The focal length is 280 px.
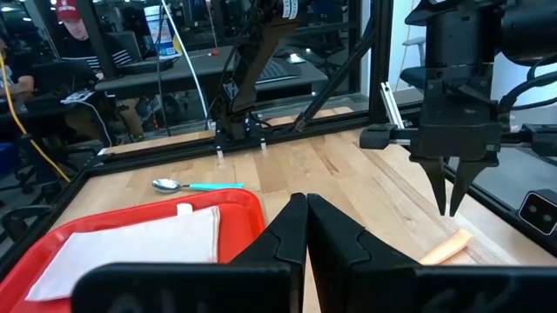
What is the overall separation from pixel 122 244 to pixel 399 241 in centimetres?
40.8

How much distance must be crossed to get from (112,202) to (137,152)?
0.646 feet

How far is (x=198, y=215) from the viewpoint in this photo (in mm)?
461

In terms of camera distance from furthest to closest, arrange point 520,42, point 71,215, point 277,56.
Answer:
1. point 277,56
2. point 71,215
3. point 520,42

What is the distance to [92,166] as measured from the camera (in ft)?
2.183

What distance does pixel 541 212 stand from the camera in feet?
1.151

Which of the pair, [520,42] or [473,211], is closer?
[520,42]

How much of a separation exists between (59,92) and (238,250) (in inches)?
74.37

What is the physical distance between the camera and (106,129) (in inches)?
73.81

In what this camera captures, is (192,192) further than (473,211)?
Yes

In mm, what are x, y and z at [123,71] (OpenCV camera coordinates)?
(-556, -308, 984)

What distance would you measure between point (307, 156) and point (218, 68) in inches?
19.81

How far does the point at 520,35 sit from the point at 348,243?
9.95 inches

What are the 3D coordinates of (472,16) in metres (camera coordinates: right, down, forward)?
(0.163, -0.122, 0.238)

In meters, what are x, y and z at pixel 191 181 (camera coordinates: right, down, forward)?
(-0.187, 0.046, 0.590)

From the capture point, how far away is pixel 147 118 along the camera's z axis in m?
2.378

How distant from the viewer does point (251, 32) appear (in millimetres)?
486

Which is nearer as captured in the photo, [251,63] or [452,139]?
[452,139]

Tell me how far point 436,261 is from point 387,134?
18.0 cm

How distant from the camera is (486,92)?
0.243 meters

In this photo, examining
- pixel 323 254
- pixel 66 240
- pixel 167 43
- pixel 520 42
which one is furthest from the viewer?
pixel 167 43

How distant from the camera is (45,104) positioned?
1.563 metres

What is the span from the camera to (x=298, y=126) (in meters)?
0.715
